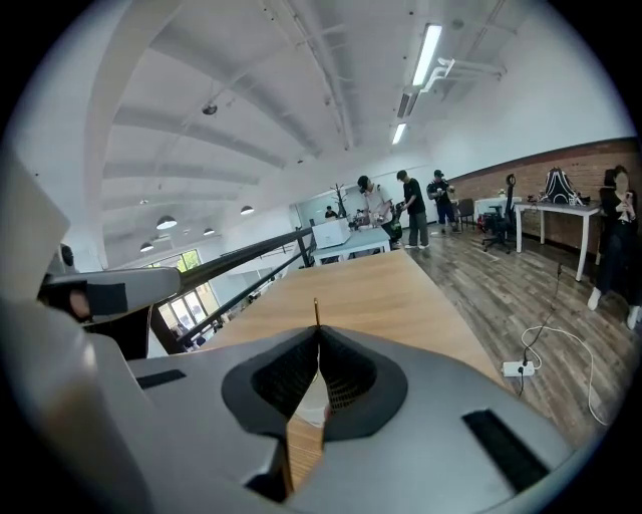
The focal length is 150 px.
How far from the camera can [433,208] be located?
171.64 inches

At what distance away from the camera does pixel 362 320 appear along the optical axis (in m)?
0.410

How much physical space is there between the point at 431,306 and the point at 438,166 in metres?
5.650

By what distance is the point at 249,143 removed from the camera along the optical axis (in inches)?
128.18

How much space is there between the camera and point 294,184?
5665 millimetres

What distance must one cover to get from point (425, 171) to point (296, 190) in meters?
4.802

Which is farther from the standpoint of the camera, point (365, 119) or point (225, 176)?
point (225, 176)

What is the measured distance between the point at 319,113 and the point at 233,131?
6.545ft

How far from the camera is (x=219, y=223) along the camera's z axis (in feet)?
22.872

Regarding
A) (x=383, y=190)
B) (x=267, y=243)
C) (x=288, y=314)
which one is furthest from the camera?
(x=383, y=190)

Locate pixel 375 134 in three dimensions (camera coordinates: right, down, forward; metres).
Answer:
(1.700, -3.777, 3.887)

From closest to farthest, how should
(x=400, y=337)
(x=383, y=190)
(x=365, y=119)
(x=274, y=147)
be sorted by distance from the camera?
1. (x=400, y=337)
2. (x=383, y=190)
3. (x=365, y=119)
4. (x=274, y=147)

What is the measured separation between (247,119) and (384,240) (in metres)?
3.604

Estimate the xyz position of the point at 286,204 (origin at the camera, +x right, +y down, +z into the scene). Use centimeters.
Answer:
(-144.7, -204.3, 596.9)

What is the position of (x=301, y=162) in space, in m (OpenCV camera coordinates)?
(-0.577, -2.628, 3.928)

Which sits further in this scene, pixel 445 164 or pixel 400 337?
pixel 445 164

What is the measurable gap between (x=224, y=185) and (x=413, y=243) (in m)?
6.391

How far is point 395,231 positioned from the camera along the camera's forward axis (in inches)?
92.66

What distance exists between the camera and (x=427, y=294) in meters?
0.407

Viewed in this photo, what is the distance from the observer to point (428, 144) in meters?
3.732

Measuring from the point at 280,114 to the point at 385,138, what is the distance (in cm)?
355.8

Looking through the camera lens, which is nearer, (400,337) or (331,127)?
(400,337)

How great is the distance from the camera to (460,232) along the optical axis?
282.8cm
